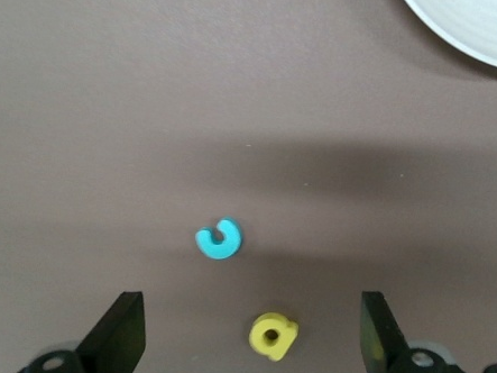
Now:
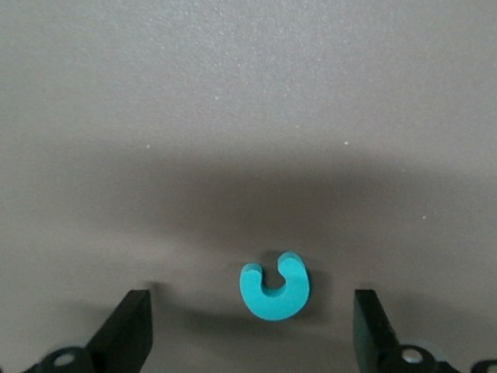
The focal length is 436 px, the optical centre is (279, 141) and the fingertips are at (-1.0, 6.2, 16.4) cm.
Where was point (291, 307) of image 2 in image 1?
[230, 249]
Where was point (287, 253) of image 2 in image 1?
[225, 217]
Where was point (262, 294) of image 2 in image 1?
[211, 244]
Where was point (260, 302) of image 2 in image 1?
[210, 248]
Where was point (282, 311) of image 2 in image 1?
[225, 252]
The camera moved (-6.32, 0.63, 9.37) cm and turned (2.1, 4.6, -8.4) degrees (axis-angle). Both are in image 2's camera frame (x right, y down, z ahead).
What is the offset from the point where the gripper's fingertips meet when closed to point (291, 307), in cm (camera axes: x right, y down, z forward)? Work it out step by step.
In image 1: (230, 249)
Lens distortion: small
With the camera's turn undone = (230, 249) rotated by (-2.1, -4.6, 8.4) degrees = (177, 257)
Shift in x = 177 - 291 = -114 px
Pixels from centre = 177 - 279 = -102 px
Depth = (focal length * move right - pixels from centre * move ahead) / shift = (436 * (-6.32) - (-102) * 9.37) / (-114) = (-2755.52 - (-955.74)) / (-114) = -1799.78 / (-114) = 15.8 cm
Right of the camera = (x - centre x) * depth / focal length = (291 - 279) * 15.8 / 436 = 0.4 cm
Down from the camera = (y - centre y) * depth / focal length = (307 - 141) * 15.8 / 436 = 6.0 cm
Offset = (right, down, depth) - fingertips = (0.4, 6.0, 15.8) - (-1.0, 6.2, 16.4) = (1.4, -0.2, -0.6) cm
Between the fingers? yes
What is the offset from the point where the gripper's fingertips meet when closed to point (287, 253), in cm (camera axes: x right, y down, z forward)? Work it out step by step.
In image 1: (225, 217)
Lens distortion: small
With the camera's turn undone = (225, 217) rotated by (-2.1, -4.6, 8.4) degrees = (177, 223)
Shift in x = 177 - 287 = -110 px
Pixels from centre = 177 - 279 = -102 px
Depth = (focal length * move right - pixels from centre * move ahead) / shift = (436 * (-6.32) - (-102) * 9.37) / (-110) = (-2755.52 - (-955.74)) / (-110) = -1799.78 / (-110) = 16.4 cm
Right of the camera = (x - centre x) * depth / focal length = (287 - 279) * 16.4 / 436 = 0.3 cm
Down from the camera = (y - centre y) * depth / focal length = (253 - 141) * 16.4 / 436 = 4.2 cm
Offset = (right, down, depth) - fingertips = (0.3, 4.2, 16.4) - (-1.0, 6.2, 16.4) = (1.3, -2.0, 0.0) cm
Between the fingers? no
